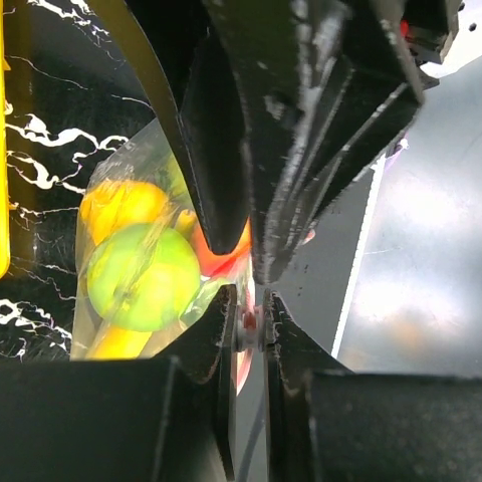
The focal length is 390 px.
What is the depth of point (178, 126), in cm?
11.0
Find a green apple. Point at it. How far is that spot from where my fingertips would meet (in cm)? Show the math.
Where the fingertips would meet: at (252, 295), depth ~ 14.9 cm
Green apple: at (143, 273), depth ~ 26.0 cm
Ahead = object depth - fingertip depth = 26.0 - 14.9 = 11.1 cm
Right of the fingertips ~ -7.4 cm
Down from the fingertips ~ 0.0 cm
Straight-line distance = sqrt(ahead**2 + right**2 + down**2) = sqrt(11.1**2 + (-7.4)**2 + 0.0**2) = 13.3 cm
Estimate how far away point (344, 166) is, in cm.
13.1
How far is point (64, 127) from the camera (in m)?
0.368
